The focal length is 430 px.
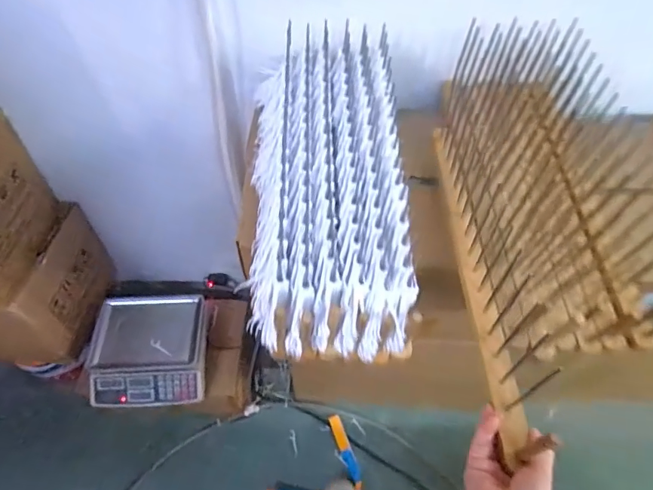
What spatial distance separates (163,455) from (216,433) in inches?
6.05

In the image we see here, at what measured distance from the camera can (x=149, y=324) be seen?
3.691ft

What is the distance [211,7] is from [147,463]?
1.16 metres

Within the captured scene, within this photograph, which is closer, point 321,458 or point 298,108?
point 298,108

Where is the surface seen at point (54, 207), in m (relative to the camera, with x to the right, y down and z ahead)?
(-0.653, -0.090, 1.044)

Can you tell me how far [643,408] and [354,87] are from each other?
1434 millimetres

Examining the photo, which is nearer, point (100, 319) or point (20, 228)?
point (20, 228)

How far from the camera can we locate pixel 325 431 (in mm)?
1275

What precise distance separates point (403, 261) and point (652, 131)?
1.867 feet

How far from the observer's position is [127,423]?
4.030 ft

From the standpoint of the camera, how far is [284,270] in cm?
49.0

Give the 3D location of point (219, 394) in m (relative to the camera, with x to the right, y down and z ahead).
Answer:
(-0.289, 0.402, 1.168)

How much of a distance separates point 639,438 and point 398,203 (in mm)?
1408

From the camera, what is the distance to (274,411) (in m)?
1.28

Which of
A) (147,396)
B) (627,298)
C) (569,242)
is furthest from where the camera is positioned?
(147,396)

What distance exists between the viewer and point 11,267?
904 mm

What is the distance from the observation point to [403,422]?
123.8cm

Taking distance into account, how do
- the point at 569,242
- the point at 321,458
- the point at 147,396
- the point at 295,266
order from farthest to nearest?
the point at 321,458 > the point at 147,396 > the point at 569,242 > the point at 295,266

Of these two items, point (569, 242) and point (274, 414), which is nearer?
point (569, 242)

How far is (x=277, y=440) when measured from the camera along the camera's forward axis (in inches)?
49.90

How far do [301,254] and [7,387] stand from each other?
1209 millimetres

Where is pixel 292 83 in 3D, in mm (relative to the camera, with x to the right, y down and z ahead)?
(-50, -242, 650)

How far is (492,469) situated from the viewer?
0.42 m
